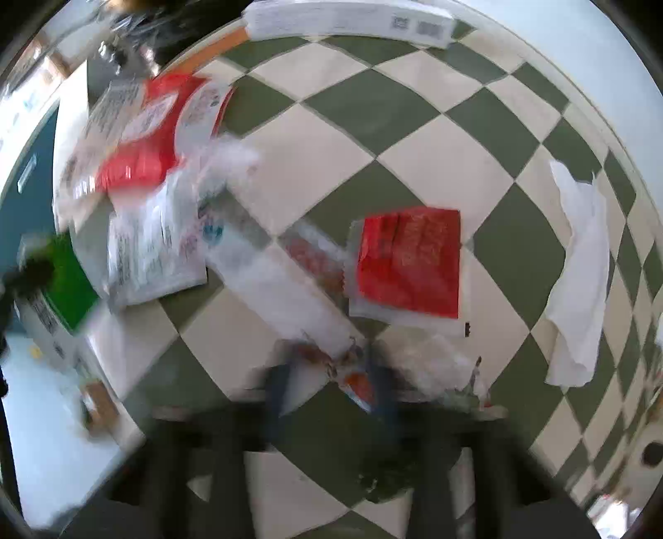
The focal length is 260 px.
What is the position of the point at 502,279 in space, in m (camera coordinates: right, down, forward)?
(0.107, -0.001, 0.134)

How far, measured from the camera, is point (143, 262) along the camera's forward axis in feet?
0.382

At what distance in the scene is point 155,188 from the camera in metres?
0.125

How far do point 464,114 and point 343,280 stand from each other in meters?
0.167

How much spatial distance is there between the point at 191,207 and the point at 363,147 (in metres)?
0.109

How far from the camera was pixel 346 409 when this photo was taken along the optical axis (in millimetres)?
118

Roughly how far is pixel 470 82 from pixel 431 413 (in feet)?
0.863

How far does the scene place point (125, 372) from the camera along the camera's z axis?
117 mm

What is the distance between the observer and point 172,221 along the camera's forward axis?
11.7 cm

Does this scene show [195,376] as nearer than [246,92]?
Yes

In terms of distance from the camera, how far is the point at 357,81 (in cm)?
15.2

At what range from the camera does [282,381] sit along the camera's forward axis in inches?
3.37

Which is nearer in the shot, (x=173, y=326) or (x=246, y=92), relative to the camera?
(x=173, y=326)

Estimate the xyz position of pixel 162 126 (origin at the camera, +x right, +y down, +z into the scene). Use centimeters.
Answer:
(-12.5, -11.4, 13.0)

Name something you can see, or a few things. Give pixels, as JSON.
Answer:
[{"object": "clear crinkled plastic wrapper", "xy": [286, 290]}, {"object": "small red square sachet", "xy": [410, 261]}, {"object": "crumpled white paper tissue", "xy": [580, 273]}]

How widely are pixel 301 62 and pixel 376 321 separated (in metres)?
0.212

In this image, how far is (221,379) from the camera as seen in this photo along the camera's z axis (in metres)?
0.121
